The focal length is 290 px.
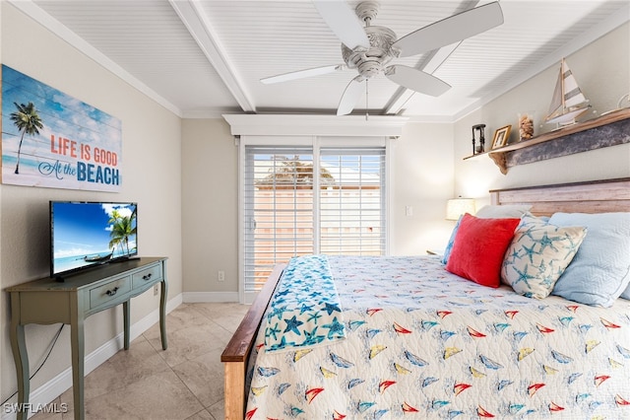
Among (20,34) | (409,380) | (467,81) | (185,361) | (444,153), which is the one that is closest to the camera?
(409,380)

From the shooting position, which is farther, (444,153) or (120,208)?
(444,153)

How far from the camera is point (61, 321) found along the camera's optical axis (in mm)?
1609

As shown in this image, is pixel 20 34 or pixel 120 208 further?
pixel 120 208

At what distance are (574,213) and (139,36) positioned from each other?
3.26 m

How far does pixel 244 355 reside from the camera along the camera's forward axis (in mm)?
1169

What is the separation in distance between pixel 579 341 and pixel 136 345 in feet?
10.4

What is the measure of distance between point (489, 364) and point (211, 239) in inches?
129

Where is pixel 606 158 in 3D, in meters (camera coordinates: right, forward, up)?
(1.92, 1.92, 0.34)

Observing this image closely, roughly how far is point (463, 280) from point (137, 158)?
302 cm

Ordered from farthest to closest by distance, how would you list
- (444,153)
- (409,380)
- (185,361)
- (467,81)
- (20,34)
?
(444,153) > (467,81) > (185,361) > (20,34) > (409,380)

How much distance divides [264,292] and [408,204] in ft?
8.49

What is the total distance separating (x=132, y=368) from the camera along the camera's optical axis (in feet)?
7.43

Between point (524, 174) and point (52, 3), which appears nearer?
point (52, 3)

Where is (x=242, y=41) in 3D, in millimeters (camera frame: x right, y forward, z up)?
(-535, 2158, 1241)

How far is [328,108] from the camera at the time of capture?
364 cm

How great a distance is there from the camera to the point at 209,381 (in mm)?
2080

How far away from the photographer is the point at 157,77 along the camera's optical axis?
2.76m

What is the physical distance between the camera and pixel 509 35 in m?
2.10

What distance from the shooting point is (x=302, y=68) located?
257cm

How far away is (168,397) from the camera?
1.91 m

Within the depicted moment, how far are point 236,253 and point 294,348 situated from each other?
2.75 meters

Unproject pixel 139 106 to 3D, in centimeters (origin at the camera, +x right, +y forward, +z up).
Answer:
(-174, 288, 102)
